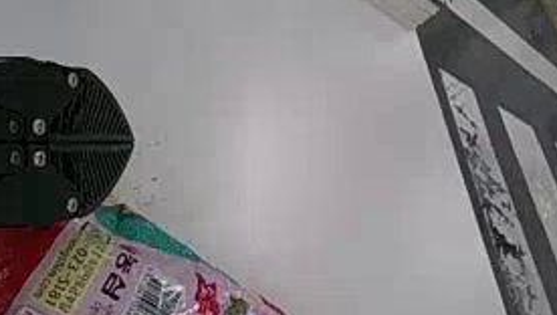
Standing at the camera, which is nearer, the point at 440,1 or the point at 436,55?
the point at 436,55

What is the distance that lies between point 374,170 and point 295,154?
0.324ft

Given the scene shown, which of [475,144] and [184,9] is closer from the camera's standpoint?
[184,9]

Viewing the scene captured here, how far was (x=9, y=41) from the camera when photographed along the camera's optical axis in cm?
23.9

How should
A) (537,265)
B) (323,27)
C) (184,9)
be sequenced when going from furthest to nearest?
1. (537,265)
2. (323,27)
3. (184,9)

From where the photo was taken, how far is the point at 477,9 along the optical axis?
3.992 m

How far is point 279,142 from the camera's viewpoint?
348 millimetres

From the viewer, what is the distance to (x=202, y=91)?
0.318 m

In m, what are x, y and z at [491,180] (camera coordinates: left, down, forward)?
(-1.203, 0.130, 2.525)

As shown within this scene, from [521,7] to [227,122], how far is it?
6.193 meters

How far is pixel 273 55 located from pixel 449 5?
3.532m

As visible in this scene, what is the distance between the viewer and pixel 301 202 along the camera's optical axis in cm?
33.5

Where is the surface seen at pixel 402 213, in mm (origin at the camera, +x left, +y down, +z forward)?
(-115, 51, 415)

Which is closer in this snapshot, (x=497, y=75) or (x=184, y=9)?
(x=184, y=9)

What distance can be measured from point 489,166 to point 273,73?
2.522m

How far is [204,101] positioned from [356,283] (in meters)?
0.176

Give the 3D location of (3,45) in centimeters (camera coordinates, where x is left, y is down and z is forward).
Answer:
(15.4, -6.3, 23.6)

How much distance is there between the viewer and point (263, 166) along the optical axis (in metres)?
0.325

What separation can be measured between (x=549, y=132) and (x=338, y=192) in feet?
13.290

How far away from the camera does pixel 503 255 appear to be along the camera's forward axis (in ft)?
7.325

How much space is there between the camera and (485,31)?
3814 millimetres

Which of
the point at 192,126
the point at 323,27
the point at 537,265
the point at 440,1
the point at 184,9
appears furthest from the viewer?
the point at 440,1

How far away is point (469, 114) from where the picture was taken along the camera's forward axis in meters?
2.733
